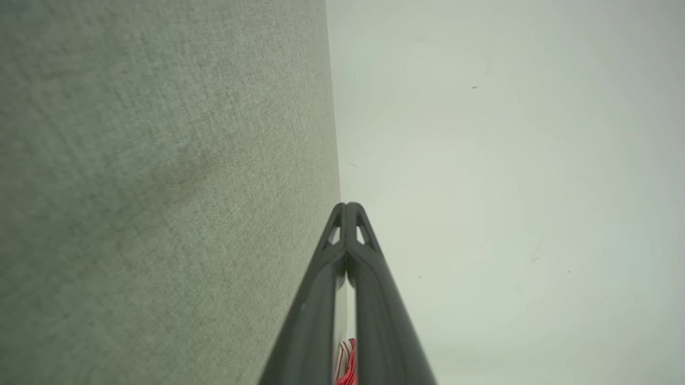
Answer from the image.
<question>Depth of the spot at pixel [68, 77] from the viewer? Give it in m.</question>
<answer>Approximately 0.061 metres</answer>
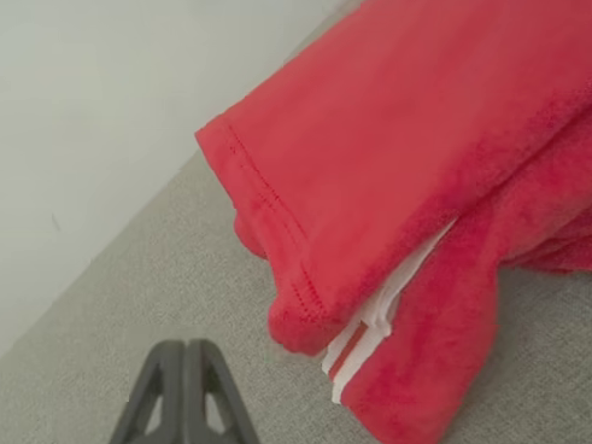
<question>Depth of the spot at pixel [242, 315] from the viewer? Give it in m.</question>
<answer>Approximately 0.274 metres</answer>
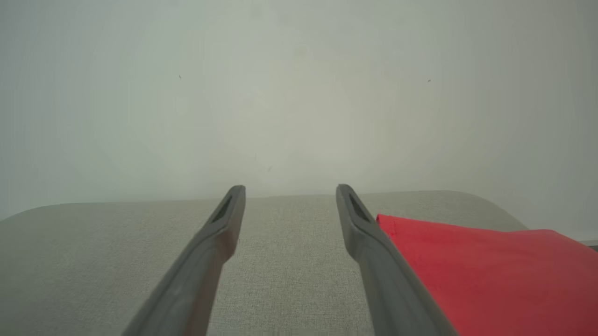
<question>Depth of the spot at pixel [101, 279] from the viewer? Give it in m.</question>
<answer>Approximately 0.272 metres</answer>
